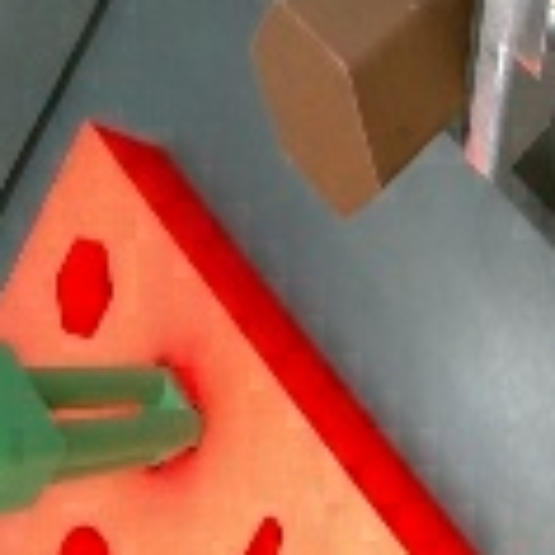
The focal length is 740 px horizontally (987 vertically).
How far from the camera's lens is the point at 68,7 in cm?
41.9

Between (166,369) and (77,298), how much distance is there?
7.4cm

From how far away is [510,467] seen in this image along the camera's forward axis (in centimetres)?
28.9

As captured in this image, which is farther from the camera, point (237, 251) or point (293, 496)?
point (237, 251)

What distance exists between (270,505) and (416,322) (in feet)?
0.27

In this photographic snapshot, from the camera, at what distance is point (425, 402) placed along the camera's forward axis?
31.0 cm

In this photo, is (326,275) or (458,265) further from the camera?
(326,275)

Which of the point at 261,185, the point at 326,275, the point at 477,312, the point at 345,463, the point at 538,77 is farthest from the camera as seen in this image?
the point at 261,185

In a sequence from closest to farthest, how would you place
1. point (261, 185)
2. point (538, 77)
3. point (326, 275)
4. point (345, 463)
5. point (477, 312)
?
point (538, 77)
point (345, 463)
point (477, 312)
point (326, 275)
point (261, 185)

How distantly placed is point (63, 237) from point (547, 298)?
22.1cm

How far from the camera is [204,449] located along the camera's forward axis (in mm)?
309

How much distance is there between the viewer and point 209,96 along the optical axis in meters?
0.38

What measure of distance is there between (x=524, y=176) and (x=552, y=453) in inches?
3.26

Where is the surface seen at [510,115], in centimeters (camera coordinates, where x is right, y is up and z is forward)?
(4.1, 2.1, 12.4)

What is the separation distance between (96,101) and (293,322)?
0.530 feet

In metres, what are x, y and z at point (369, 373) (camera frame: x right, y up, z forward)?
(0.041, -0.032, 0.325)

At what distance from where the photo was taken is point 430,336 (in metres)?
0.31

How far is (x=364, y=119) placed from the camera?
123 millimetres

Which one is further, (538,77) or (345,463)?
(345,463)

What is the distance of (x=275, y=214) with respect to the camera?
0.36 meters

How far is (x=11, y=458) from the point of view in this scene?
0.23 meters

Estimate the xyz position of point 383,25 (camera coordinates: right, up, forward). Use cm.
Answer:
(1.8, 3.2, 12.2)

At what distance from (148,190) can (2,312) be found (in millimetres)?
92
